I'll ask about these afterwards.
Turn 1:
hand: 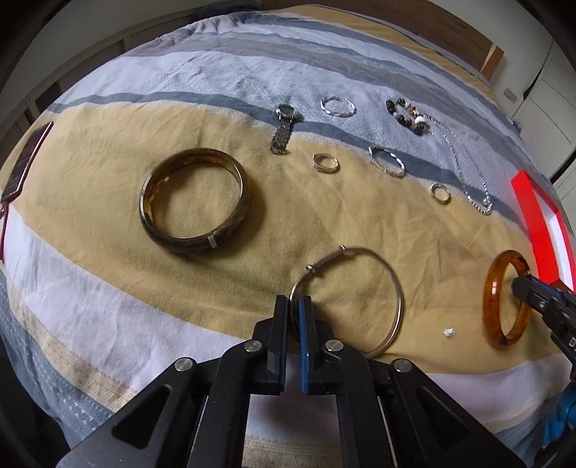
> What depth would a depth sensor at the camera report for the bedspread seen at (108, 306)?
90 mm
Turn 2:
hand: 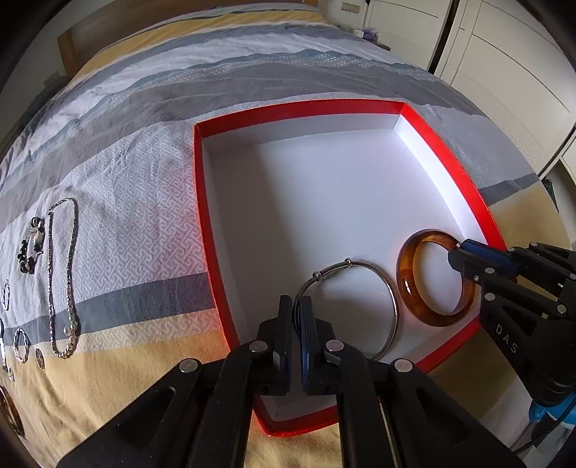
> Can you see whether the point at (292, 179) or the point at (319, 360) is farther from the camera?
The point at (292, 179)
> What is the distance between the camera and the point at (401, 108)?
180 mm
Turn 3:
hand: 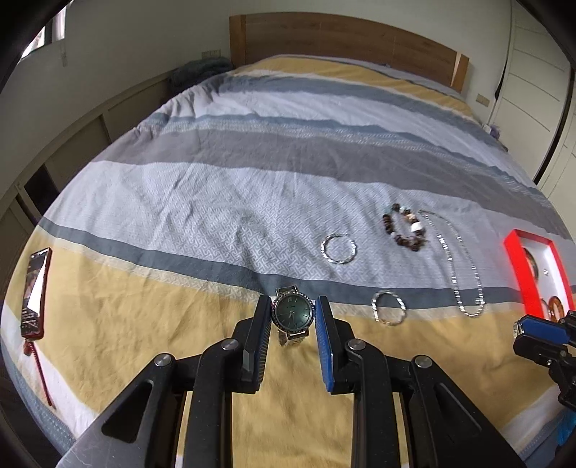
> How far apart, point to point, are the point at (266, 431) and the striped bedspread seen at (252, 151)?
405 mm
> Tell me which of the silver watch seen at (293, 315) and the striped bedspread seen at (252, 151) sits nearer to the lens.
The silver watch
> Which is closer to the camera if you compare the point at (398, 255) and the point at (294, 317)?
The point at (294, 317)
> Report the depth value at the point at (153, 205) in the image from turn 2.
146 mm
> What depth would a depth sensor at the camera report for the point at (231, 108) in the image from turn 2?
207 mm
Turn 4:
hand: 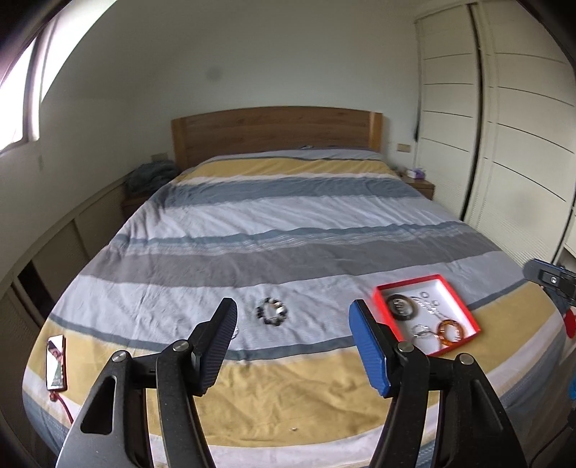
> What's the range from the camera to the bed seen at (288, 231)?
760 mm
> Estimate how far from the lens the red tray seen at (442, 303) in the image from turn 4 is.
458 mm
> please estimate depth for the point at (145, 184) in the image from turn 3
298 mm
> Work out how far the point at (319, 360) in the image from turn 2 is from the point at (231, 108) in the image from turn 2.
248 mm
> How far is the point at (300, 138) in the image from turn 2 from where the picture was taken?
186 mm
